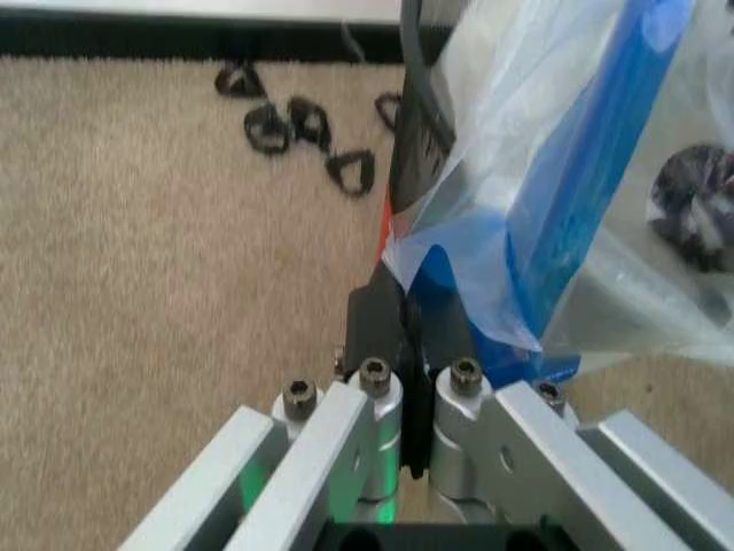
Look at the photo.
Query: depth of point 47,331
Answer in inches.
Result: Seen from the camera, point 47,331 lies at a depth of 14.0 in.
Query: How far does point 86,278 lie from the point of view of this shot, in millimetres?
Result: The depth of point 86,278 is 379 mm.
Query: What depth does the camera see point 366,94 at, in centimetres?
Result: Point 366,94 has a depth from the camera of 53.9 cm.
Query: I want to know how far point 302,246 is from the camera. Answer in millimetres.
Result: Relative to the camera, point 302,246 sits at a depth of 438 mm.
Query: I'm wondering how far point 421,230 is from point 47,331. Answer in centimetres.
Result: Point 47,331 and point 421,230 are 40.4 cm apart.
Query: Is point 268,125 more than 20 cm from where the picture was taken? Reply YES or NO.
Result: YES
